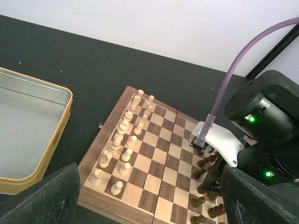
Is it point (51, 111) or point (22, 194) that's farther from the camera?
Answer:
point (51, 111)
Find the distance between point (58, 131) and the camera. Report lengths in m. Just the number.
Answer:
0.304
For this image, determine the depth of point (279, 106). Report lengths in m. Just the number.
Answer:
0.185
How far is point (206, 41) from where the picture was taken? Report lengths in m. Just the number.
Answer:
0.739
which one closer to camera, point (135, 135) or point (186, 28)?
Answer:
point (135, 135)
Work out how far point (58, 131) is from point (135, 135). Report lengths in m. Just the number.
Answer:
0.145
